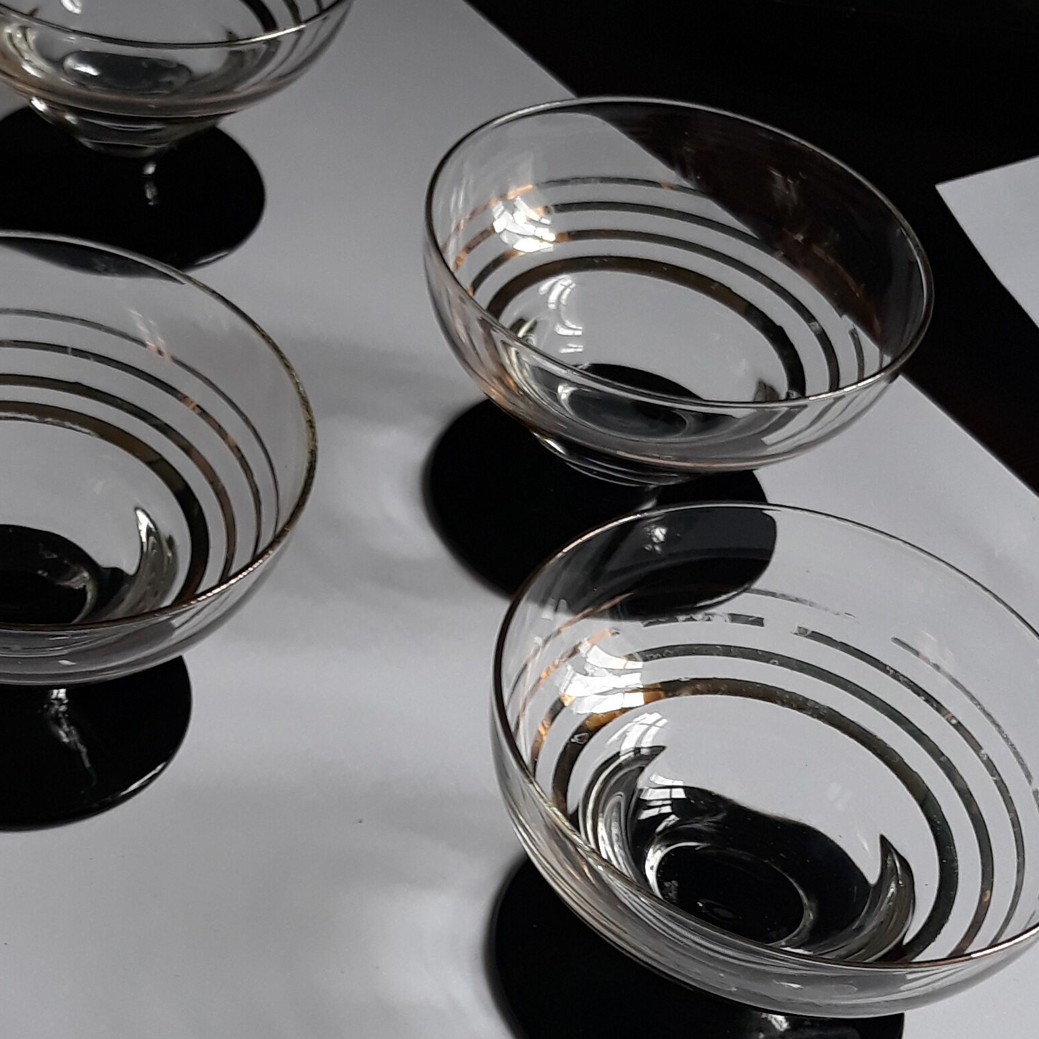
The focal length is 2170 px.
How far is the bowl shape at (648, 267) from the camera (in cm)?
40.8
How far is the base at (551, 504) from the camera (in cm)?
43.2
